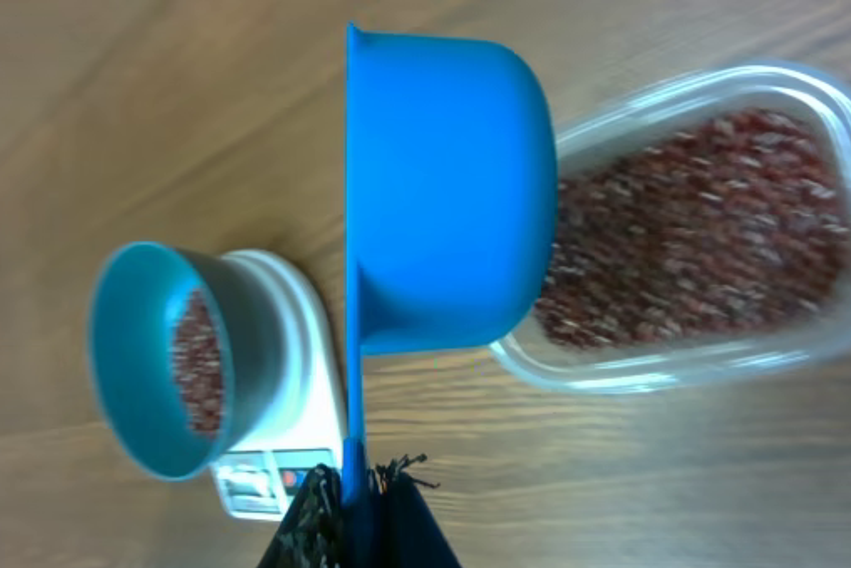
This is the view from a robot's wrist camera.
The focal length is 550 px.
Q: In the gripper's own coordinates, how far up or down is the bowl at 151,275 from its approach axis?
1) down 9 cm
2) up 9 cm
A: 1) down 9 cm
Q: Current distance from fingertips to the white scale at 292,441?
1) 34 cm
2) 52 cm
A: 1) 34 cm
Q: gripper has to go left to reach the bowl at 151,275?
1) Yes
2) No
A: 1) Yes
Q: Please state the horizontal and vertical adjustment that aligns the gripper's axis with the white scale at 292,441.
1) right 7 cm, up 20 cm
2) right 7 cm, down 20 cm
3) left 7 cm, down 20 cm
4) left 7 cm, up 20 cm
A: 3) left 7 cm, down 20 cm
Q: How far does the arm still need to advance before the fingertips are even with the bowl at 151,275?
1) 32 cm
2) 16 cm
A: 1) 32 cm
